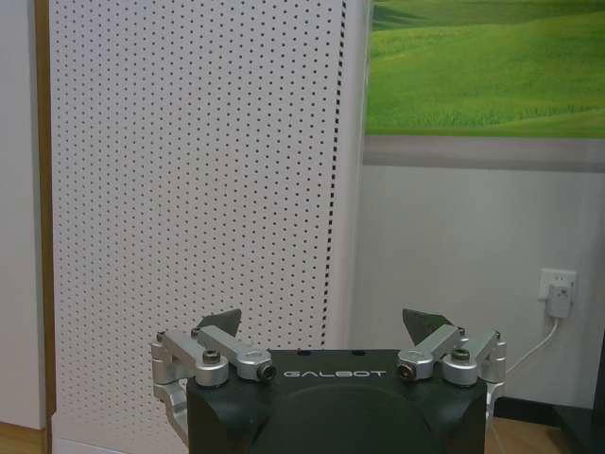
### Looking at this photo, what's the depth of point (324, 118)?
56 cm

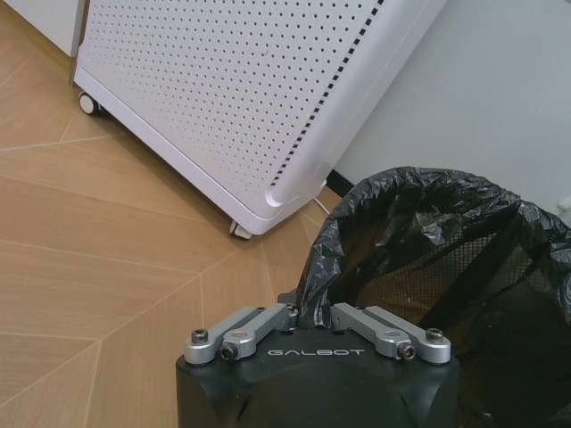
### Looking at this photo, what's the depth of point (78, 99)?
83 cm

